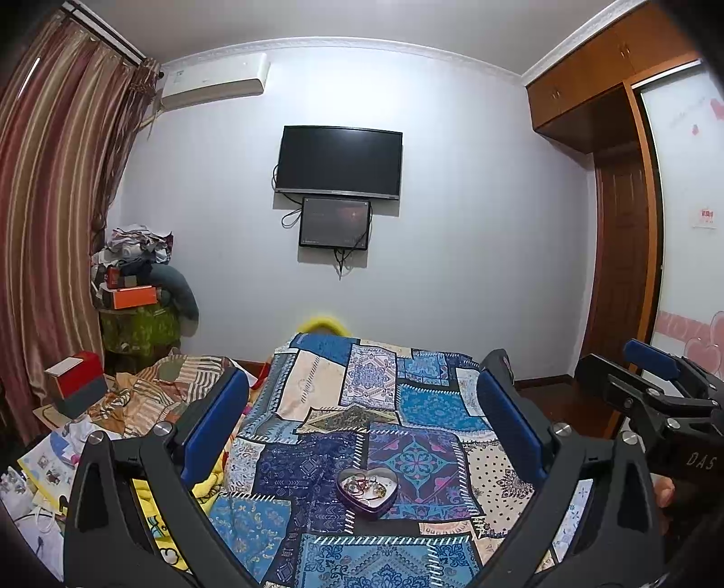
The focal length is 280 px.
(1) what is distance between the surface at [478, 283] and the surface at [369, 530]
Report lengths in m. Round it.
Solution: ~1.7 meters
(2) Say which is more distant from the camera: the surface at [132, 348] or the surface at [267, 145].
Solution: the surface at [267, 145]
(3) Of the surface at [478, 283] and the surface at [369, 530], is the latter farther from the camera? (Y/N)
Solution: N
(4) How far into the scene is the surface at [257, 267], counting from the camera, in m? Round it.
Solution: ~1.6 meters
